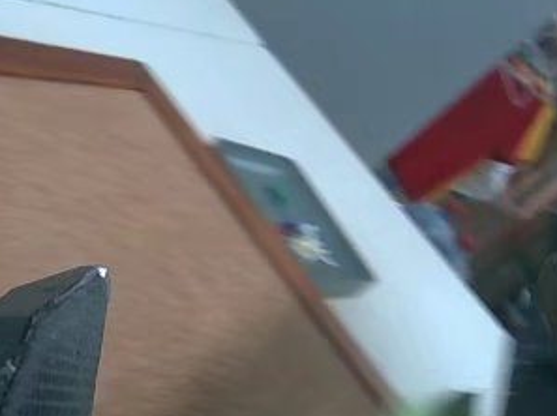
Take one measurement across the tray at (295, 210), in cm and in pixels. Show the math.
True span: about 10.1 cm
Endpoints: (245, 144), (357, 292)
Span in the image = sqrt((357 - 245)^2 + (292 - 144)^2) = 186 px
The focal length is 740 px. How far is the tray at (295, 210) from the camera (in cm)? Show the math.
Distance = focal length * true span / span in the image = 740 * 10.1 / 186 = 40.2 cm
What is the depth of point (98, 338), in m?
0.102
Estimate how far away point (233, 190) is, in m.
0.329
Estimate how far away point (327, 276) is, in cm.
37.2
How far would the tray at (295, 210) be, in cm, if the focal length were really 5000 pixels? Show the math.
Distance = focal length * true span / span in the image = 5000 * 10.1 / 186 = 271.5 cm
